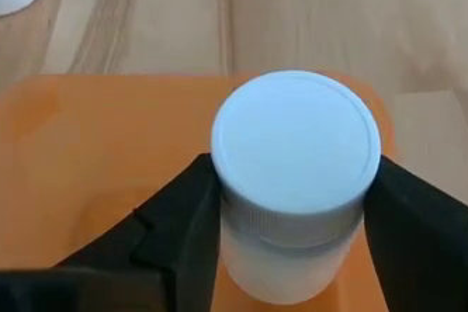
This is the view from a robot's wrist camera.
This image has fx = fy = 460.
The pill bottle located at (294, 182) is the target. How far do I shift sideways and vertically to align? Measure in mm. A rough figure will do.
Answer: 3 millimetres to the left and 11 millimetres up.
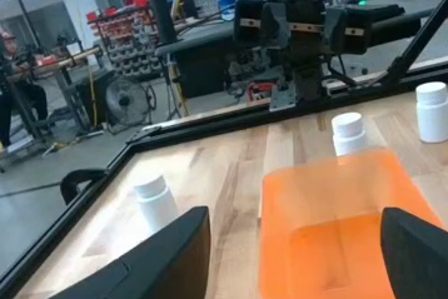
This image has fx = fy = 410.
The basket located at (338, 243) is the target. How far do I shift sideways and vertically to align?
a: 67 millimetres to the right and 164 millimetres down b: 67 millimetres to the left and 164 millimetres up c: 67 millimetres to the left and 164 millimetres down d: 67 millimetres to the right and 164 millimetres up
Answer: a
